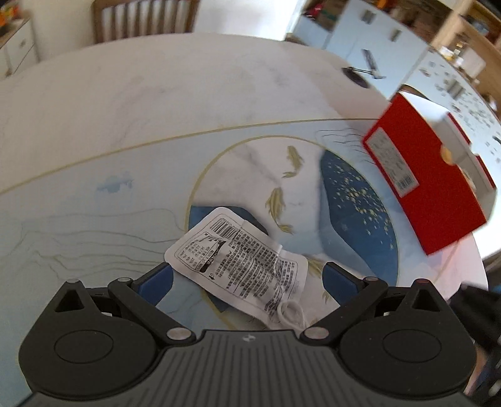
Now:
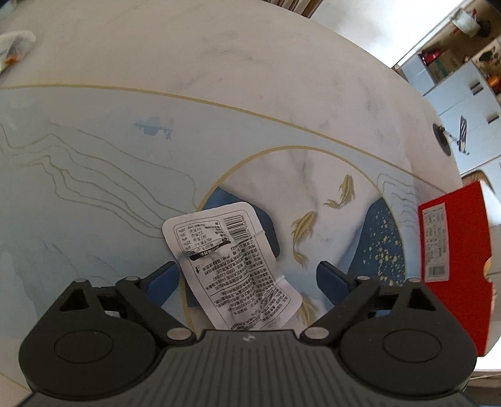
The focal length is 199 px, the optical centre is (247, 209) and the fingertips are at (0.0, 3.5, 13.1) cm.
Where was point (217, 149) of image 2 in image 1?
[175, 178]
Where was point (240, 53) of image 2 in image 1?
[152, 91]
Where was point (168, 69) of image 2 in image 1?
[101, 131]
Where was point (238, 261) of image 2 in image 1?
[240, 252]
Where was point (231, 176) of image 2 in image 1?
[197, 192]
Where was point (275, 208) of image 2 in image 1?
[245, 200]
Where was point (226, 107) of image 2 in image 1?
[164, 140]
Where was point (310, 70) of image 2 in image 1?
[217, 76]
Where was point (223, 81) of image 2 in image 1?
[151, 120]
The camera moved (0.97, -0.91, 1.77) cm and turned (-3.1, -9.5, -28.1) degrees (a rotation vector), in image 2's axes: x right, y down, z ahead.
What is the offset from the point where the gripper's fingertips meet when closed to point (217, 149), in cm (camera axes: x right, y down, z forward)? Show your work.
In image 1: (175, 178)
Lens distortion: too large to triangulate
Estimated depth ≈ 14.1 cm
Right of the camera ≈ -2.3 cm
Down from the camera ≈ -4.4 cm
From the fingertips = (right, down, depth) - fingertips = (-2.3, -4.4, 14.1) - (0.0, 3.5, 13.1) = (-2.3, -7.9, 1.0) cm
Between the fingers? no
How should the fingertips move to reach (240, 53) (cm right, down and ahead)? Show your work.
In image 1: (152, 91)
Lens distortion: too large to triangulate
Estimated depth ≈ 16.5 cm
Right of the camera ≈ -0.8 cm
Down from the camera ≈ -16.6 cm
From the fingertips = (right, down, depth) - fingertips = (-0.8, -16.6, 16.5) - (0.0, 3.5, 13.1) = (-0.8, -20.1, 3.4) cm
Between the fingers? no
